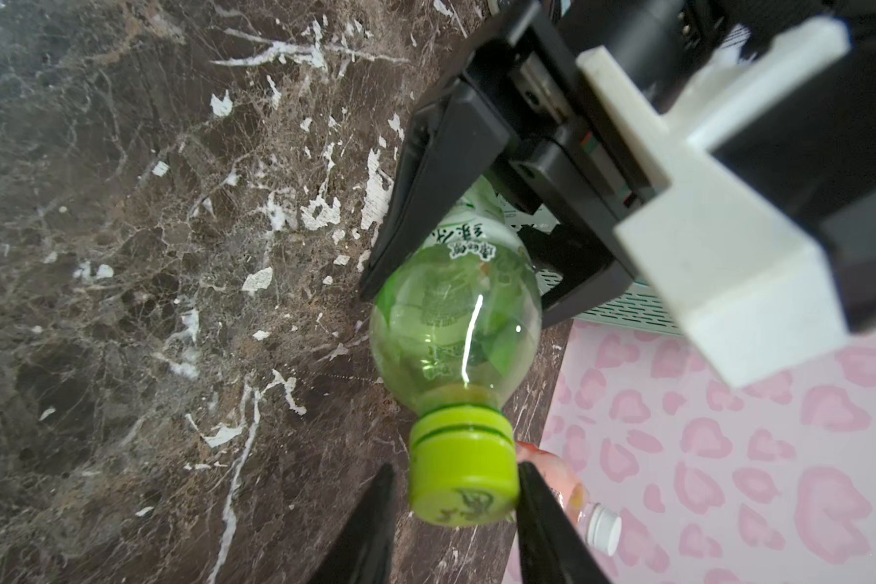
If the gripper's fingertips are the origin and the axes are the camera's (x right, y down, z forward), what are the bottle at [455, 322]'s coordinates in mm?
(0, -43, 7)
